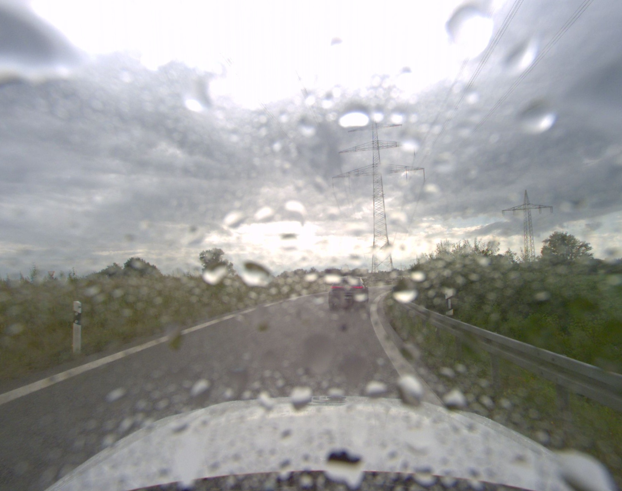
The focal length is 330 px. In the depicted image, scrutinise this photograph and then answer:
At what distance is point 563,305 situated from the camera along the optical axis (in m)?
11.2

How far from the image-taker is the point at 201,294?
20923mm

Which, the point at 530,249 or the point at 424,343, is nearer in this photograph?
the point at 424,343

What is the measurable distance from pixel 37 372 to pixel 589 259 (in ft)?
53.5

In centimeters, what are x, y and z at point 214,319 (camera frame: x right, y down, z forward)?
(-330, 252, 1097)

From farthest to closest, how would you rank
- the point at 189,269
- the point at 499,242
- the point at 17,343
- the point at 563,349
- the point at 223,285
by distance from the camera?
1. the point at 189,269
2. the point at 223,285
3. the point at 499,242
4. the point at 17,343
5. the point at 563,349

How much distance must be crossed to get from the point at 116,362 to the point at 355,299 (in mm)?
10099

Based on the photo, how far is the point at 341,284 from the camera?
14.4 metres

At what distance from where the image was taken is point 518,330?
9.80 metres

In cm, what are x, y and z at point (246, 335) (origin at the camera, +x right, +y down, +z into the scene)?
(-168, 229, 821)

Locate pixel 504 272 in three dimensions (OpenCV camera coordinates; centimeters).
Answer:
(787, 110, 1314)

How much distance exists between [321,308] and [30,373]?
10.6 metres

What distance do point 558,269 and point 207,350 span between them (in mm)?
12334

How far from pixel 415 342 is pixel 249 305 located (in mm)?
11277

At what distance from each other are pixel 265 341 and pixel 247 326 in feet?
7.90

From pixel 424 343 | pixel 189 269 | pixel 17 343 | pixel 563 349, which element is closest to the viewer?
pixel 424 343

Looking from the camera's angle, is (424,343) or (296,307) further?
(296,307)

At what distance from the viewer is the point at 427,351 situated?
6333mm

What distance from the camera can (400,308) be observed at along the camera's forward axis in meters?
12.9

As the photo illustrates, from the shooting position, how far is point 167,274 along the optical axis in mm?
28654

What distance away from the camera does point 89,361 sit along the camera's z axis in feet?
20.1

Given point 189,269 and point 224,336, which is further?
point 189,269

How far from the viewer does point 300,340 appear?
7565 mm
